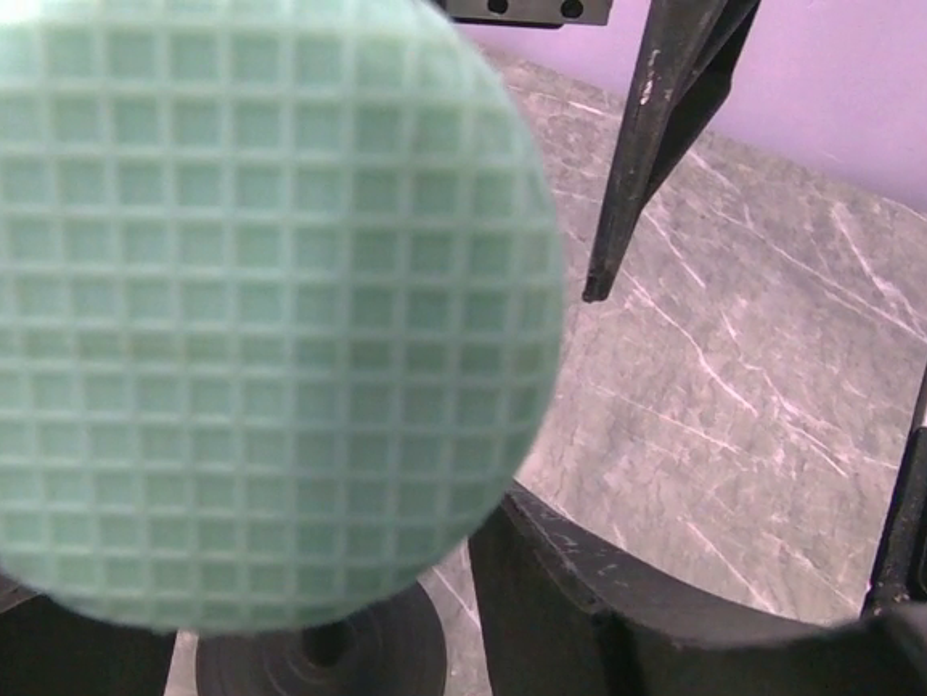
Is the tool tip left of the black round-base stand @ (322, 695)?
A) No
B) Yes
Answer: A
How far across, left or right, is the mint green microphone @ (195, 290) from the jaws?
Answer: 9 mm to the left.
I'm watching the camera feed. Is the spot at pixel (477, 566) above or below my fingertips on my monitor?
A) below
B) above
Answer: A
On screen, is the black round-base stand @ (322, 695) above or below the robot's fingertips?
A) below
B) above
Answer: A
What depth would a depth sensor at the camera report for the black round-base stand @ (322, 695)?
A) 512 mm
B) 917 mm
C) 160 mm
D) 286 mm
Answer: D
